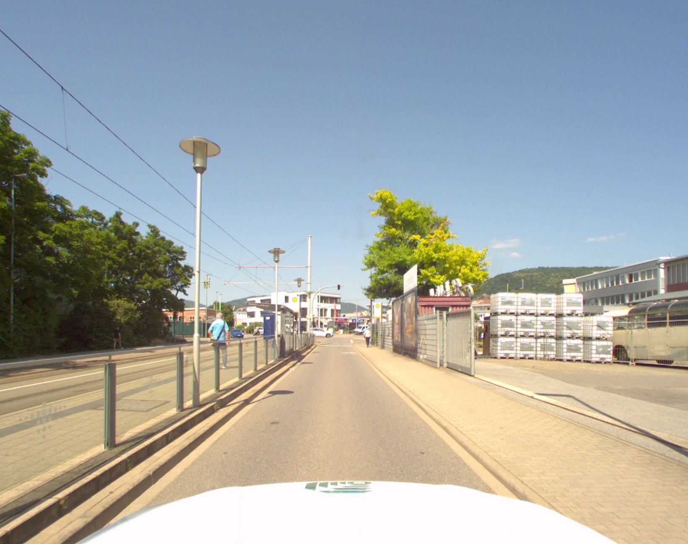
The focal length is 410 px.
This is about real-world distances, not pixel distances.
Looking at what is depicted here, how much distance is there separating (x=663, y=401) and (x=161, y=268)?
116ft

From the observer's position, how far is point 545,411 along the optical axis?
22.4 feet

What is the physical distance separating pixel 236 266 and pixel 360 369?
85.1ft

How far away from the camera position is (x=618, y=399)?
8647 millimetres

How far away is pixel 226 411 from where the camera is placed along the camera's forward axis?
7.00m

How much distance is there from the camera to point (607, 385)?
10.9m

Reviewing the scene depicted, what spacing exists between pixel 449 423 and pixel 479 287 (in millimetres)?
30765

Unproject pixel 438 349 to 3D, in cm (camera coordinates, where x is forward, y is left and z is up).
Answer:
(1460, -343, -279)

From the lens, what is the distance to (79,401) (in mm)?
6638

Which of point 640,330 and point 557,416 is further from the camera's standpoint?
point 640,330

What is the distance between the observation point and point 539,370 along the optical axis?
45.9ft

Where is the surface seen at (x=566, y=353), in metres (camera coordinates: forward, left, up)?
(20.28, -11.10, -4.06)

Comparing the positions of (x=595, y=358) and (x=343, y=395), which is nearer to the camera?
(x=343, y=395)

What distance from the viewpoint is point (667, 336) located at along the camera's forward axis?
17.5 metres

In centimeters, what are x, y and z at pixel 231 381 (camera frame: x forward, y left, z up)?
(952, 274, -262)

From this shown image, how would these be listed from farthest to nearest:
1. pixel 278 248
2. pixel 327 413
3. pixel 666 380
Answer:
1. pixel 278 248
2. pixel 666 380
3. pixel 327 413

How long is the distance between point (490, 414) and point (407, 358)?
12632 mm

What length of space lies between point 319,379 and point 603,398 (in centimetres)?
741

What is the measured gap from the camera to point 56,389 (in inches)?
361

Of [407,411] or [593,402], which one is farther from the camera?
[593,402]

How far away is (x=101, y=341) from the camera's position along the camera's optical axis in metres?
29.9

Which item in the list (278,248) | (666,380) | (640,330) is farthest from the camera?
(640,330)

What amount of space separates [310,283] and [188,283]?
12481 mm
